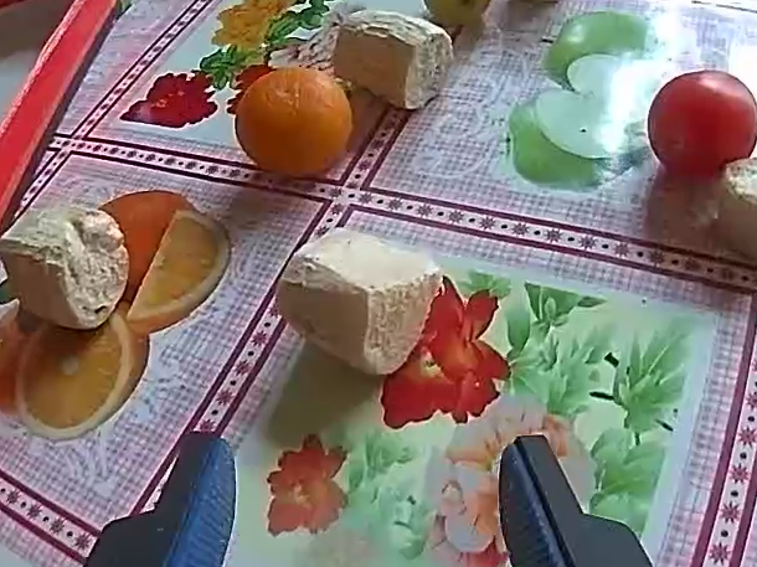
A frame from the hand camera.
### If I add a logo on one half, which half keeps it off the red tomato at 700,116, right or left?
left

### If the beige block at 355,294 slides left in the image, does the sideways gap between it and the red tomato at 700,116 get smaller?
no

